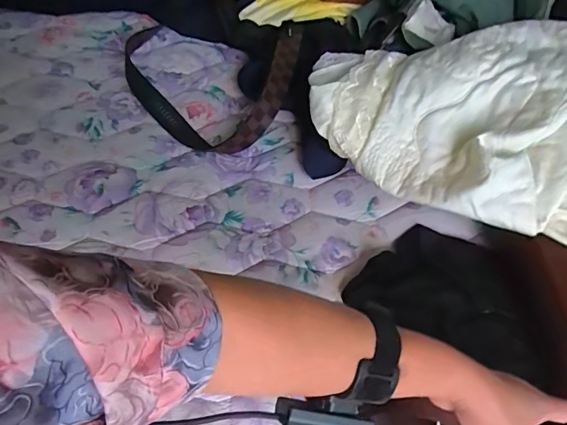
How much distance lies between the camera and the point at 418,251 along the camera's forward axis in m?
0.542

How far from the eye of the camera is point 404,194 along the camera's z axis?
0.506 m

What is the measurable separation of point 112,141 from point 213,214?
0.648 ft

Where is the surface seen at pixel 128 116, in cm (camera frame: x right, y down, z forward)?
(-23.8, -14.3, 66.8)

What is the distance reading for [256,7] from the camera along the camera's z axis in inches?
27.76

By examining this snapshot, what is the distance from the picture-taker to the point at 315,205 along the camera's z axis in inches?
23.78

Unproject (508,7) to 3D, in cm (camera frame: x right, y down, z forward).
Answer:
(30.6, -27.5, 64.4)

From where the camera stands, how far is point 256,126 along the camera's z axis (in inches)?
23.20

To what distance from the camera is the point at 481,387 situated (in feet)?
1.000

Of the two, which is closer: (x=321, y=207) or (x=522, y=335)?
(x=522, y=335)

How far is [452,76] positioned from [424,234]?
0.192 meters

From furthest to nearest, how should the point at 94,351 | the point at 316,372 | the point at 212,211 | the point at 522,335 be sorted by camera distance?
the point at 212,211 > the point at 522,335 > the point at 316,372 > the point at 94,351

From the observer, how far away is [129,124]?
661mm

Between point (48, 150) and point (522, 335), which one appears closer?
point (522, 335)

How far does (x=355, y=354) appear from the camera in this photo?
0.917 feet

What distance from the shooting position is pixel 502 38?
1.802ft

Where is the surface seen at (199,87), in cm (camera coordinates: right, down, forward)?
(-13.8, -19.9, 72.3)

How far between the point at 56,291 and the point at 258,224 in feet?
1.331

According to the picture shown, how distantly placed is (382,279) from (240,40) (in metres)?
0.464

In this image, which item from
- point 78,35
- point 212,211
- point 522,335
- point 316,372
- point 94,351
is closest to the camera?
point 94,351

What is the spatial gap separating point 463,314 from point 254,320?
32.2 centimetres

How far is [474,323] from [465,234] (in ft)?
0.519
